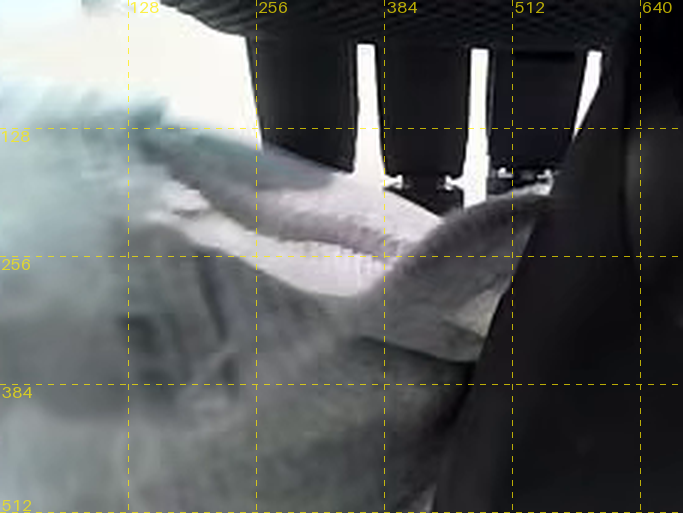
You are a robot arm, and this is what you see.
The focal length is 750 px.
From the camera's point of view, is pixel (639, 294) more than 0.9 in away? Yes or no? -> Yes
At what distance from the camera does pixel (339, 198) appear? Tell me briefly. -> Approximately 4.9 in.
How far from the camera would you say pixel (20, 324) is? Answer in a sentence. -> Pixel (20, 324) sits about 6.5 in away.
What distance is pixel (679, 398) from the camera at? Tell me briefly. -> Close to 2.3 in.
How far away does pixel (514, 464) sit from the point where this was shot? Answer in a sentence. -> It's about 2.9 in away.
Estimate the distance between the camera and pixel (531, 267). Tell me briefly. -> 2.8 in from the camera.
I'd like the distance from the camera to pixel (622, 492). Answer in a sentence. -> It's 2.7 in away.
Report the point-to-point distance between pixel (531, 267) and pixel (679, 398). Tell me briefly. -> 0.8 in
